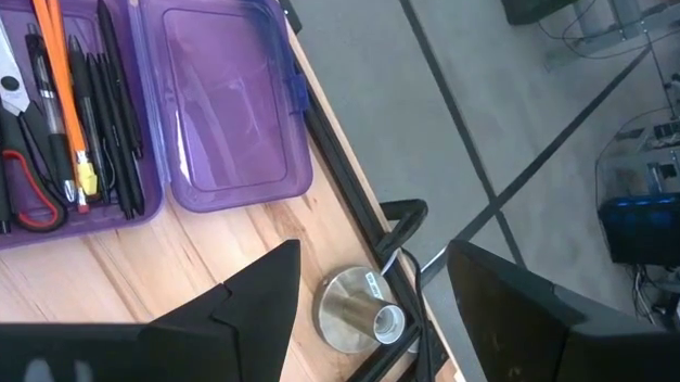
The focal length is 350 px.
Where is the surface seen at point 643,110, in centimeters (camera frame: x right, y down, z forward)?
(297.7, -79.2, 340.9)

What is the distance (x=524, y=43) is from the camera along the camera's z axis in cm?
236.0

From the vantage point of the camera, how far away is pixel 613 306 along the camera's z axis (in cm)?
255.5

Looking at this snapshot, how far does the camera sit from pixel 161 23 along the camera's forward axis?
12.82 inches

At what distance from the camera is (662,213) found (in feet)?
7.659

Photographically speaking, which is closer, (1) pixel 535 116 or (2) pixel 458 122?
(2) pixel 458 122

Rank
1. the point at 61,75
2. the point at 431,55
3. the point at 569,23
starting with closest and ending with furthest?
the point at 61,75 < the point at 431,55 < the point at 569,23

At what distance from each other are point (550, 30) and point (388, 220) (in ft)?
9.083

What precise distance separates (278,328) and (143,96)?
30.0 centimetres

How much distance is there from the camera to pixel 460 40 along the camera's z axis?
1987 mm

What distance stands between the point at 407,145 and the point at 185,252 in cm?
143.3

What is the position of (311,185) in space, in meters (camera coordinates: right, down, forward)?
(-0.033, -0.007, 0.412)

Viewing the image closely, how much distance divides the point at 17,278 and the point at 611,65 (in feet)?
13.384

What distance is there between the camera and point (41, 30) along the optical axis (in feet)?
0.905

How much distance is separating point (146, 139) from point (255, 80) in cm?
12.8

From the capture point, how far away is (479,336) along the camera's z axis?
8.7 cm

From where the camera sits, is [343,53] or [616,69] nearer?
[343,53]

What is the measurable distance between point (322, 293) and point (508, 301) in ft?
1.083

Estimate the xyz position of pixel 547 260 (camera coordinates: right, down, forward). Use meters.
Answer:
(1.287, 0.435, 2.172)

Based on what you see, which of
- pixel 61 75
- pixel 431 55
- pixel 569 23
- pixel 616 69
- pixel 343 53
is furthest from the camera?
pixel 616 69

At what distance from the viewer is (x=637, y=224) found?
2.456m

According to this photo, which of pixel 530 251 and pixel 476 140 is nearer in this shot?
pixel 476 140

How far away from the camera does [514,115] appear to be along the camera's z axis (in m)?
2.188
